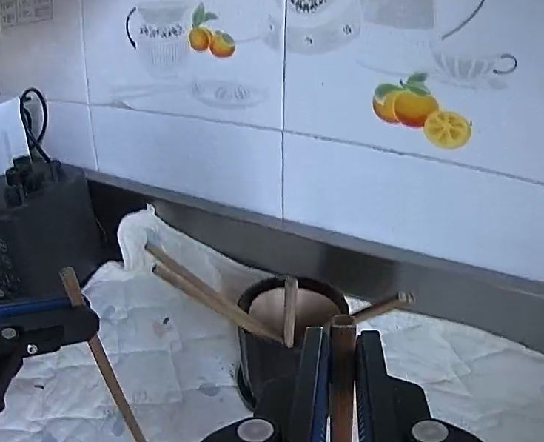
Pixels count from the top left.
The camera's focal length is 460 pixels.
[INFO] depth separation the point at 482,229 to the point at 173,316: 12.7 cm
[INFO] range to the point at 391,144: 43.3 cm
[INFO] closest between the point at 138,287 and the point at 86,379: The point at 86,379
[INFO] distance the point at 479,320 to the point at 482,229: 10.0 cm
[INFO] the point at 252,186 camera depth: 54.3 cm
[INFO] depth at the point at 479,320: 43.8 cm
